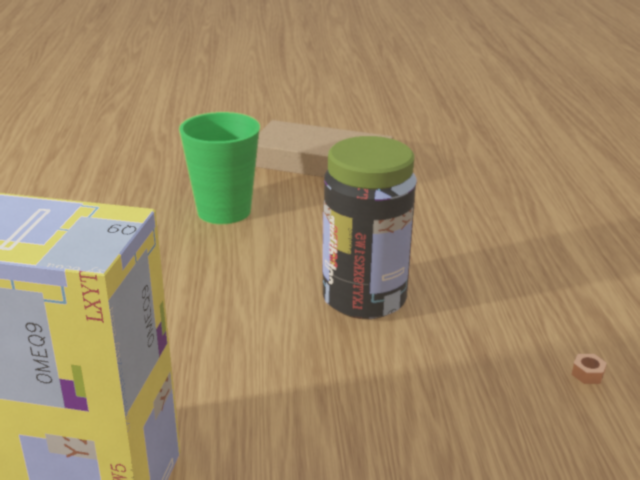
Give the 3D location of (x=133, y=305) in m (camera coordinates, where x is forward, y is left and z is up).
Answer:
(0.386, 0.088, -0.031)

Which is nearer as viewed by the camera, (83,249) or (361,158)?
(83,249)

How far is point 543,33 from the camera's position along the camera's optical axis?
1248 mm

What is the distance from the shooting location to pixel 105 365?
1.233ft

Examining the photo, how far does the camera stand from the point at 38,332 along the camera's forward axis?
0.374 metres

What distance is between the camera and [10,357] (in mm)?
385

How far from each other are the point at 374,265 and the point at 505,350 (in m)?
0.110

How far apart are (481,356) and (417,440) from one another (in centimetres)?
9.7

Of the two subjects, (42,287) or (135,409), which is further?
(135,409)

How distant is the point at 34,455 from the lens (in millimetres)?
417

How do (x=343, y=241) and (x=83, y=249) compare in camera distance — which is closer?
(x=83, y=249)

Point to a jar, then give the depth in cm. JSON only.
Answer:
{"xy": [368, 226], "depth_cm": 55.6}

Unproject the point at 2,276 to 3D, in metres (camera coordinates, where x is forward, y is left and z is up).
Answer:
(0.361, 0.140, -0.016)

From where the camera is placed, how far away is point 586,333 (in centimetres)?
59.1

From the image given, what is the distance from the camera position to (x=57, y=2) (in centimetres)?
137.2

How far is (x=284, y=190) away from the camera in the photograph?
0.782m

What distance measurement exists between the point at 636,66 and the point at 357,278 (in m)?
0.724

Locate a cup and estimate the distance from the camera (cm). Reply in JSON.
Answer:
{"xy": [221, 164], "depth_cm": 68.5}

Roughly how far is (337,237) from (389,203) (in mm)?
47
